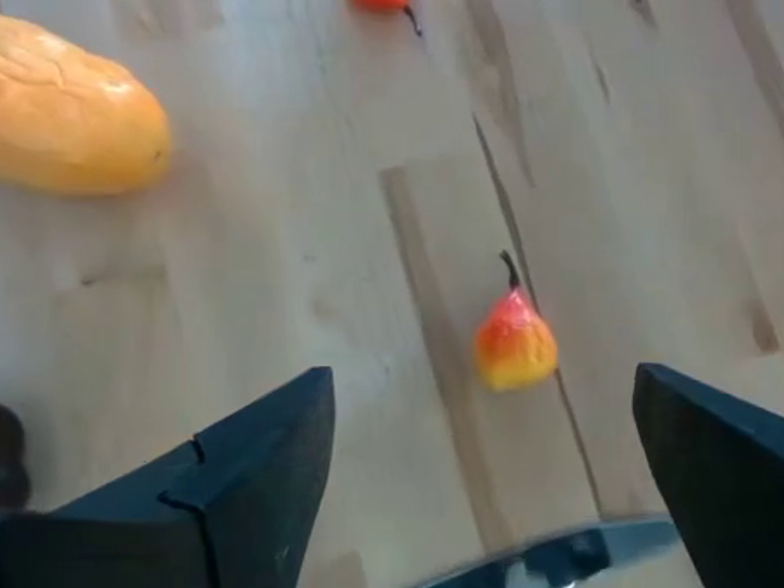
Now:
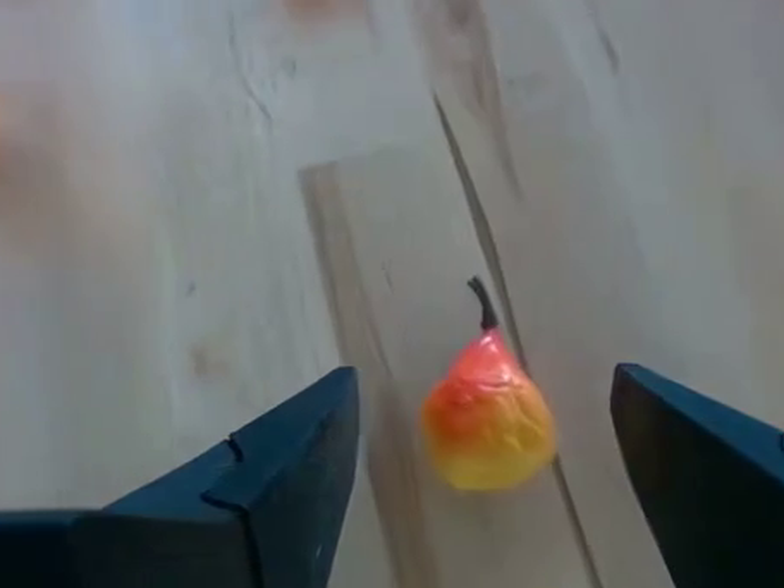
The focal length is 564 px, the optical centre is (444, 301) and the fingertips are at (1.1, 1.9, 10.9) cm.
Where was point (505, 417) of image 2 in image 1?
[529, 345]
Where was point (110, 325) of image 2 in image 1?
[255, 284]
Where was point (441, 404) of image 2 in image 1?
[487, 336]
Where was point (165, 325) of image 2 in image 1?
[292, 284]
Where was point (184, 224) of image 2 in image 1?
[300, 212]
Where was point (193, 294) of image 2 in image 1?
[310, 262]
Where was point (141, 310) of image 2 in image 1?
[275, 273]
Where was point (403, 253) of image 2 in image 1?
[453, 231]
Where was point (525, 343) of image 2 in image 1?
[536, 292]
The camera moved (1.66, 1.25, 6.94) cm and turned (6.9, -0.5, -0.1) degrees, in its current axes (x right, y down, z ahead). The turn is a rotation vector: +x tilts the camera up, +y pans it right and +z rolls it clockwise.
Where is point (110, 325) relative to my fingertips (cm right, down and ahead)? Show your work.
Same point in image 1: (255, 284)
Lens distortion: small
Corrected for the turn = (255, 284) rotated by (-6.9, 0.5, 0.1) degrees = (260, 352)
Parallax in x = 260 - 110 = 150 px
Pixels from centre = 260 - 444 = -184 px
Depth = (focal length * move right - pixels from centre * move ahead) / parallax = (564 * 1.66 - (-184) * 6.94) / 150 = (936.24 - (-1276.96)) / 150 = 2213.2 / 150 = 14.8 cm
Right of the camera = (x - centre x) * depth / focal length = (110 - 444) * 14.8 / 564 = -8.8 cm
Down from the camera = (y - centre y) * depth / focal length = (325 - 301) * 14.8 / 564 = 0.6 cm
From the fingertips = (right, down, depth) - fingertips = (-8.8, 0.6, 14.8) - (1.1, 1.9, 10.9) = (-9.9, -1.3, 3.9) cm
Would the fingertips close on that exact spot? no
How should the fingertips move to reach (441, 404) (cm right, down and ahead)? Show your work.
Same point in image 1: (487, 336)
Lens distortion: small
Corrected for the turn = (487, 336) rotated by (-6.9, 0.5, 0.1) degrees = (493, 405)
Parallax in x = 493 - 441 = 52 px
Pixels from centre = 493 - 444 = 49 px
Depth = (focal length * move right - pixels from centre * move ahead) / parallax = (564 * 1.66 - 49 * 6.94) / 52 = (936.24 - 340.06) / 52 = 596.18 / 52 = 11.5 cm
Right of the camera = (x - centre x) * depth / focal length = (441 - 444) * 11.5 / 564 = -0.1 cm
Down from the camera = (y - centre y) * depth / focal length = (404 - 301) * 11.5 / 564 = 2.1 cm
From the fingertips = (right, down, depth) - fingertips = (-0.1, 2.1, 11.5) - (1.1, 1.9, 10.9) = (-1.2, 0.2, 0.6) cm
Would the fingertips close on that exact spot? yes
